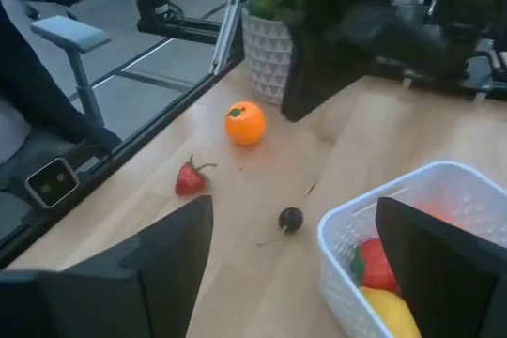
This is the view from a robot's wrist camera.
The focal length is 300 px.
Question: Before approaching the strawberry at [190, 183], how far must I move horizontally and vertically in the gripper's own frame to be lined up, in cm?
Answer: 9.3 left, then 7.8 down

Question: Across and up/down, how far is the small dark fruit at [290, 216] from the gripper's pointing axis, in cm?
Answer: 1.4 right, then 9.5 down

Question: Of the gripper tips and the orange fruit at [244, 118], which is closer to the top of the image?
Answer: the orange fruit at [244, 118]

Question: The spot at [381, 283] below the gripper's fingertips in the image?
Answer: yep

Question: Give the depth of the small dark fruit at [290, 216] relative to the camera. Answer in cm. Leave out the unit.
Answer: 29.9

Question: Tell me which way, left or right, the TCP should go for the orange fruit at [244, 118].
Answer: left

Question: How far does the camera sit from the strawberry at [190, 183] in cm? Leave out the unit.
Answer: 33.2

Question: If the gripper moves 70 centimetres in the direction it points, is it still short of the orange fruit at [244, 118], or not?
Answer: nope

